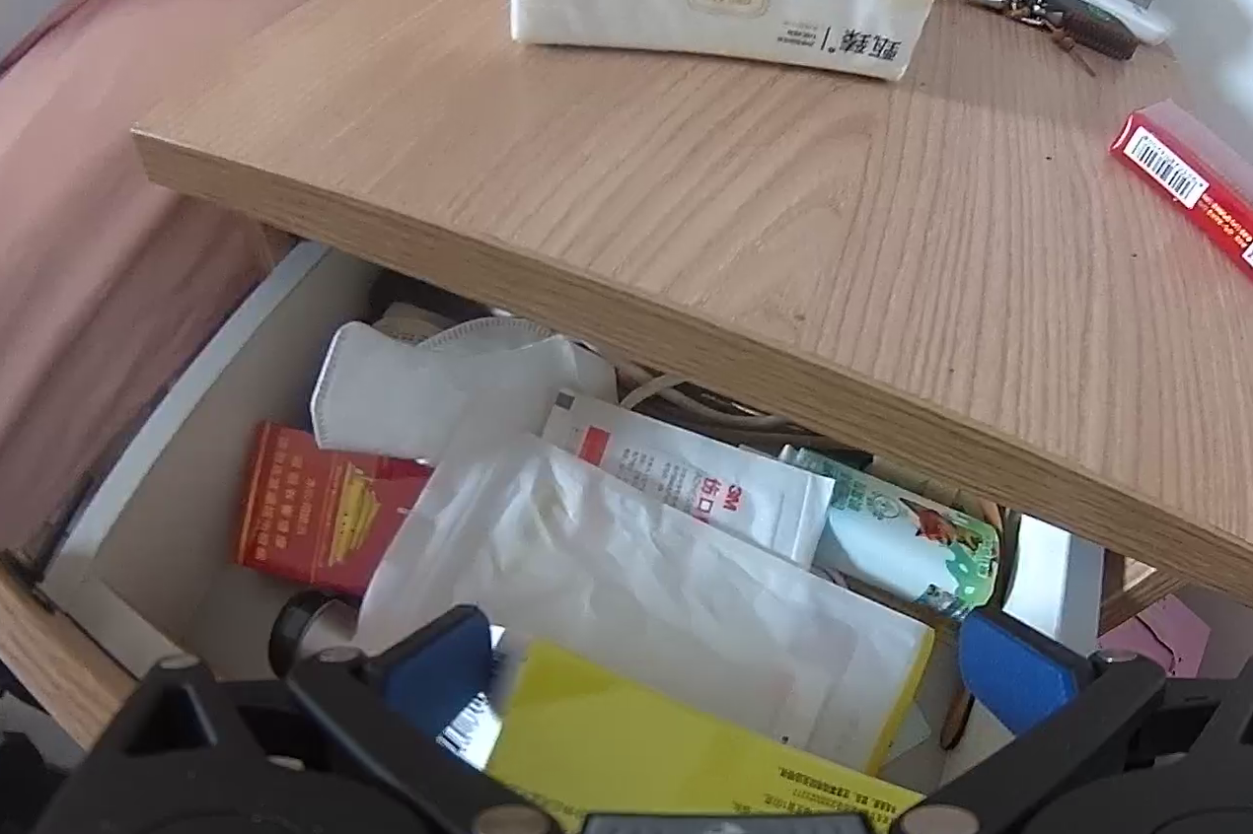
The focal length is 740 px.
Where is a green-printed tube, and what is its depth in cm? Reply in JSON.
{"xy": [913, 539], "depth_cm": 25.5}
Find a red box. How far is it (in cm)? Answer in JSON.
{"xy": [320, 519], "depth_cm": 23.2}
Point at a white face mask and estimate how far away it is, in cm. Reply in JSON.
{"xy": [440, 390], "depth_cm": 22.6}
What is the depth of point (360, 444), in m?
0.21
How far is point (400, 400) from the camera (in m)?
0.22
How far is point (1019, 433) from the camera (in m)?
0.15
